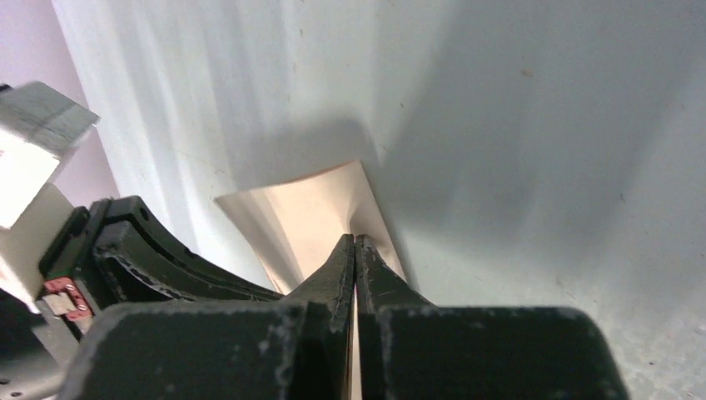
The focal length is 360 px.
Estimate the distance that separates the surface at x=368, y=231 and the surface at x=140, y=348.

12.5 cm

Judging from the image, how far is the surface at x=479, y=287 from the surface at x=543, y=236?

3.2 cm

Which of these is closer to the viewer: the surface at x=479, y=287 or the surface at x=314, y=232?

The surface at x=479, y=287

Is the surface at x=368, y=231 nearer the camera than the surface at x=559, y=75, or is it the reverse?

The surface at x=559, y=75

Where along the depth axis is the surface at x=140, y=348, counting from the camera?

3.2 cm

How long would a straight line from the surface at x=439, y=57 to the surface at x=314, y=232 be?

11.1 cm

